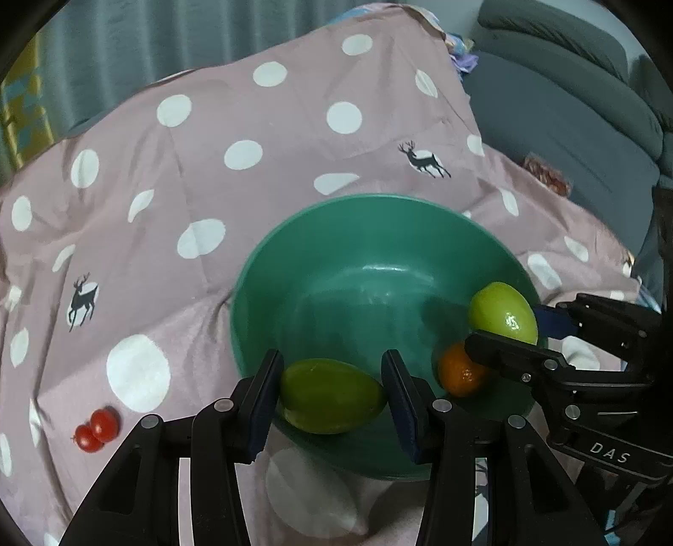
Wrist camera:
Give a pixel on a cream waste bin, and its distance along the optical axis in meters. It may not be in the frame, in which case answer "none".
none

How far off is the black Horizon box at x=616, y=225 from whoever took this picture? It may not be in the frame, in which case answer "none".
none

please estimate depth for the green bowl at x=357, y=245
It may not be in the frame, in which case answer "none".
0.235 m

Give a pixel on a dark green mango, and its distance along the optical axis in meters. It may not be in the frame, in which case answer "none".
x=332, y=395, 0.090 m

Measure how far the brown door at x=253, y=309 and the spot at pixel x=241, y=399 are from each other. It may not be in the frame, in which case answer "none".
none

